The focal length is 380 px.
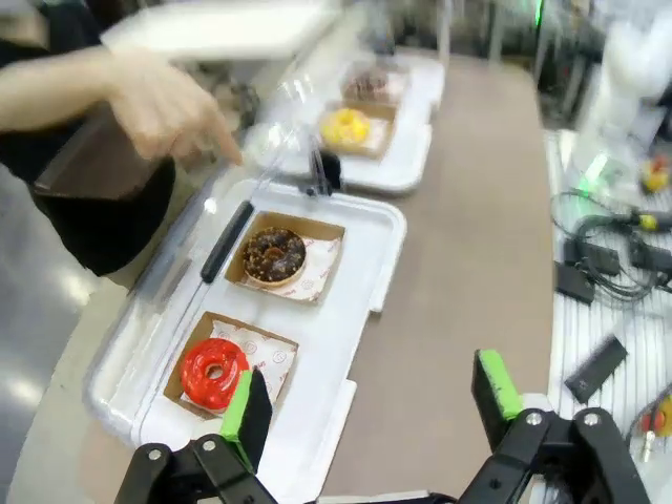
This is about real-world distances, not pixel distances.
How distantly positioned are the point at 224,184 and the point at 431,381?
0.419 m

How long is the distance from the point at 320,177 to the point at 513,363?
40.2 cm

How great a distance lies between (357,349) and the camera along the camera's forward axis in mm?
478

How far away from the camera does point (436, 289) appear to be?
1.738 feet

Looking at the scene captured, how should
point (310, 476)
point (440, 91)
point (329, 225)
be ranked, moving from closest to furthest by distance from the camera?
1. point (310, 476)
2. point (329, 225)
3. point (440, 91)

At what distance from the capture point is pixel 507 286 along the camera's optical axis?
536 millimetres

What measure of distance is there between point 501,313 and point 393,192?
0.264 m

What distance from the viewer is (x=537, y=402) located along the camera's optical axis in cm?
9.3

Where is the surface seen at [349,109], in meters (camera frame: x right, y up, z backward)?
(0.043, 0.306, -0.735)

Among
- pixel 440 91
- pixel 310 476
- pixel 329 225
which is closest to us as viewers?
pixel 310 476

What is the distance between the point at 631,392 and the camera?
0.575 metres

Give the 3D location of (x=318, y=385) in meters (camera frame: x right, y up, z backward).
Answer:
(-0.011, -0.153, -0.446)

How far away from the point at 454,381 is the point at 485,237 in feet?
0.814

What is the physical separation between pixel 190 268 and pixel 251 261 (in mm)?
90

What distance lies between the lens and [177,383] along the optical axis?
425 mm

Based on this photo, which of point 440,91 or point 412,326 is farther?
point 440,91

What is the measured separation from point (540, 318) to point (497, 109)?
0.529m

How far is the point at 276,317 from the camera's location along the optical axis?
1.604 feet

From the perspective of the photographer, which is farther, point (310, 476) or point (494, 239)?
point (494, 239)

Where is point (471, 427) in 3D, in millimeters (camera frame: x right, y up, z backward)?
(182, -212, -427)

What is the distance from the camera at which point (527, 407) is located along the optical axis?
0.297 ft

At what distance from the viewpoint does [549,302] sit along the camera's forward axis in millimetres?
522

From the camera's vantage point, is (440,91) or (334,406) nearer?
(334,406)
